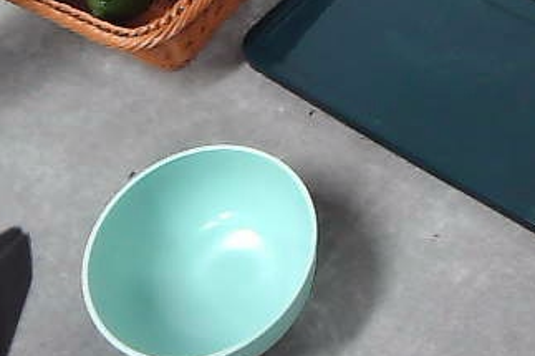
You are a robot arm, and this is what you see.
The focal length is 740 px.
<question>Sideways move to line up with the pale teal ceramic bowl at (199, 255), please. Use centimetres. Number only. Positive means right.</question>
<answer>-6.0</answer>
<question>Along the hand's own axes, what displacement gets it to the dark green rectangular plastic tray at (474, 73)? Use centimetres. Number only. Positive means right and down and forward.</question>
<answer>10.8, 10.3, 34.0</answer>
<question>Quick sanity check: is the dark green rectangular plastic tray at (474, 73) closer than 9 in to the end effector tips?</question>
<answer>No.</answer>
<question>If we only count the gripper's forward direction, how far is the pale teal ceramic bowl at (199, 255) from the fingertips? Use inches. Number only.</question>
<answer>10.0</answer>
